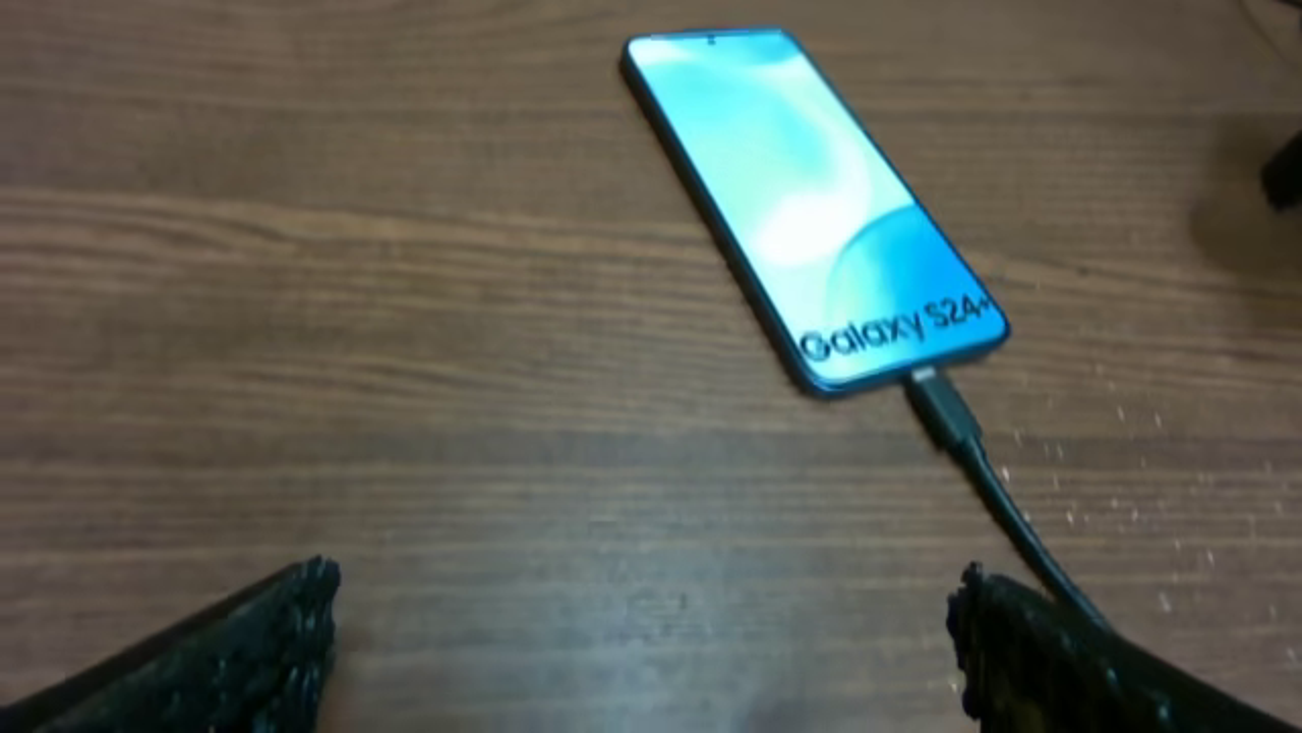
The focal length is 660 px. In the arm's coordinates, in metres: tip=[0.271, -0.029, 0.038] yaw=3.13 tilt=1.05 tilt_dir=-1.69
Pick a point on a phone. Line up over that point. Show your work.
Phone: at (875, 306)
Going straight down, the gripper lands at: (601, 663)
Error right in the image: about 0.076 m
Error up in the image: about 0.099 m
Image right, in the arm's axes = (cos(yaw), sin(yaw)) = (cos(3.13), sin(3.13)) = (-1.000, 0.012)
Image up, in the arm's axes = (-sin(yaw), cos(yaw)) = (-0.012, -1.000)
Move = error right * image right + error up * image up = 0.076 * (-1.000, 0.012) + 0.099 * (-0.012, -1.000) = (-0.077, -0.098) m
Target = tip + move = (0.271, -0.029) + (-0.077, -0.098) = (0.194, -0.127) m
Distance to move = sqrt((-0.077)^2 + (-0.098)^2) = 0.125 m
Lined up before the move (within 0.02 m)? 0.125 >= 0.02, so no
